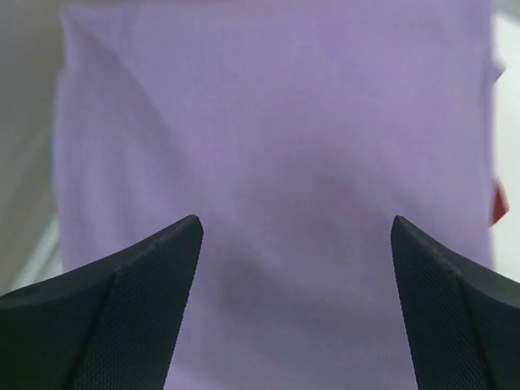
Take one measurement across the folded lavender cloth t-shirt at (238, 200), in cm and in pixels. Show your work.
Physical size ≈ 21.9 cm
Edges: (59, 212), (493, 185)
Apparent size = √((493 - 59)² + (212 - 185)²) = 435 px
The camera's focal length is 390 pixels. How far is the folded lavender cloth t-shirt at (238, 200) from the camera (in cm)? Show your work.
Distance from the camera = focal length · physical size / apparent size = 390 · 21.9 / 435 = 19.6 cm
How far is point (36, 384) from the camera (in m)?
0.065
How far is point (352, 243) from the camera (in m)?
0.191
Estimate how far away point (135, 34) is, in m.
0.207
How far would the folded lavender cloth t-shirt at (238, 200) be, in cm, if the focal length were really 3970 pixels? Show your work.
Distance from the camera = focal length · physical size / apparent size = 3970 · 21.9 / 435 = 199.9 cm
